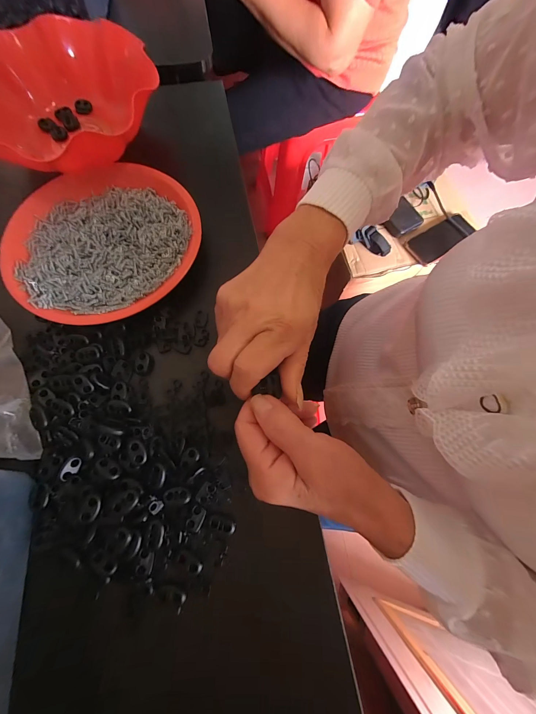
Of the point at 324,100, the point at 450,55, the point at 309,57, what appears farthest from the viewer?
the point at 324,100

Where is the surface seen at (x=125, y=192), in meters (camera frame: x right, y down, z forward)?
(-0.156, -0.182, 0.299)

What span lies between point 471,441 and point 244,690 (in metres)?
0.33

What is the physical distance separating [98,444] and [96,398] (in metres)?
0.04

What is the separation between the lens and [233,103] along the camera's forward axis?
0.68 meters

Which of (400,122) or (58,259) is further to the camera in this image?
(58,259)

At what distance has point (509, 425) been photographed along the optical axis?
16.7 cm

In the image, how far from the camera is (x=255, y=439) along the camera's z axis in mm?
190

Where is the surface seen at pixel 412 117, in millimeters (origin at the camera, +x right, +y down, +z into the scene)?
(120, -201, 228)

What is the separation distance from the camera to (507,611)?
18.5 centimetres

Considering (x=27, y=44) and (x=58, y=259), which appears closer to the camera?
(x=58, y=259)

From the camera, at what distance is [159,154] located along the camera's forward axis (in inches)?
15.33

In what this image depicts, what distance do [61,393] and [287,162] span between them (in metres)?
0.96

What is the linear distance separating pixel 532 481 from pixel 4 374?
0.40m

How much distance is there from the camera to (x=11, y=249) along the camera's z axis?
275 mm

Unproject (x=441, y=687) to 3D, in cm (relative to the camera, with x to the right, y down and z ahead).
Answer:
(26.4, 50.2, 47.0)

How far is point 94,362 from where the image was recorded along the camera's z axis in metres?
0.26

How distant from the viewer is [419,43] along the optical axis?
1020mm

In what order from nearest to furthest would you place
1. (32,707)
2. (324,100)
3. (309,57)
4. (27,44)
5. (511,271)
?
(511,271) → (32,707) → (27,44) → (309,57) → (324,100)

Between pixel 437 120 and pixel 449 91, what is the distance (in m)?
0.02

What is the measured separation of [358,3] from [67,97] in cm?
53.6

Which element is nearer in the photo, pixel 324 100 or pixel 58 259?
pixel 58 259

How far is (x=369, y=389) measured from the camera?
1.113 ft
